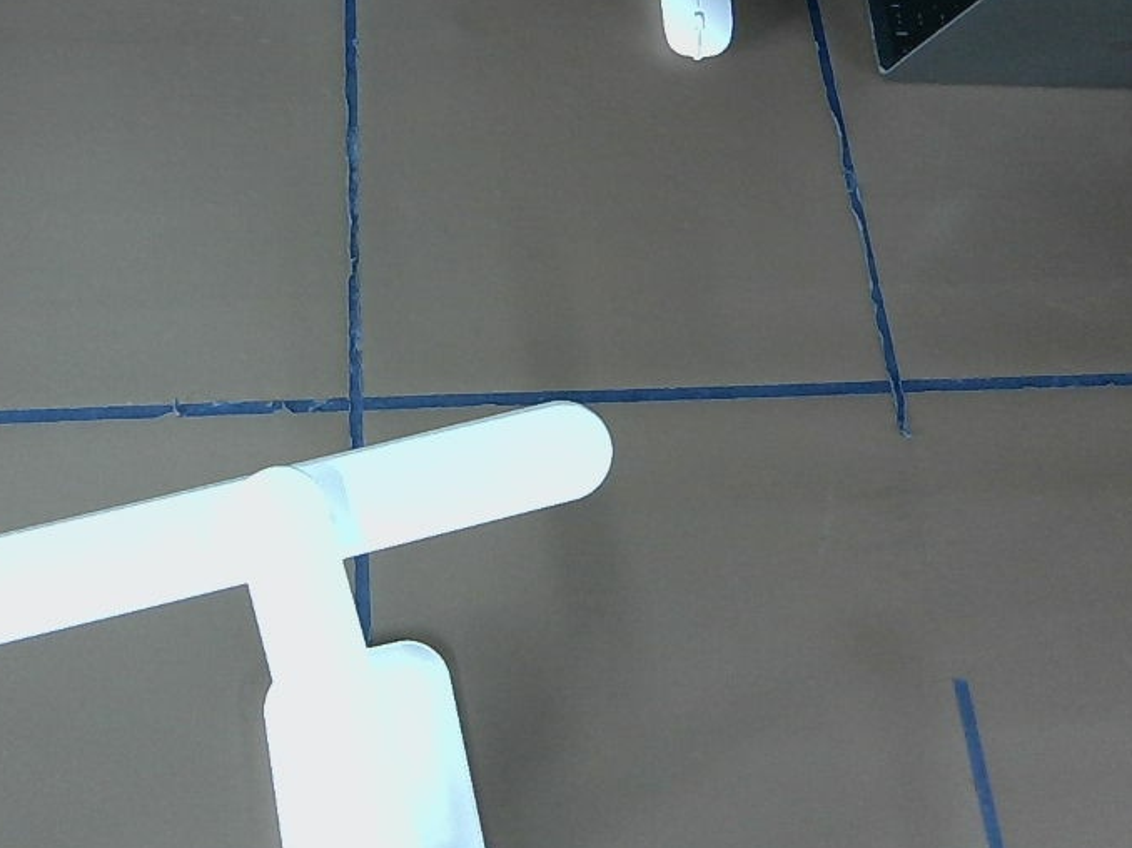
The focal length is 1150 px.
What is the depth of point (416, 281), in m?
0.878
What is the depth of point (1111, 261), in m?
0.915
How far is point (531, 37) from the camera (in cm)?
97.3
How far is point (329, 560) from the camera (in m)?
0.448
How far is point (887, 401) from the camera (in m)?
0.853
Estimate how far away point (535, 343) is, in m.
0.856
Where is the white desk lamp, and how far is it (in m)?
(366, 748), 0.420 m
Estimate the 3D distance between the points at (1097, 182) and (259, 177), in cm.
67.8
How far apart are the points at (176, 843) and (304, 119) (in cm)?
52.7
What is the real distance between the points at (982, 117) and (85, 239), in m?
0.735
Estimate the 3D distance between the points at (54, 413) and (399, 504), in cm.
43.8
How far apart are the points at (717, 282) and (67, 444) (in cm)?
49.6
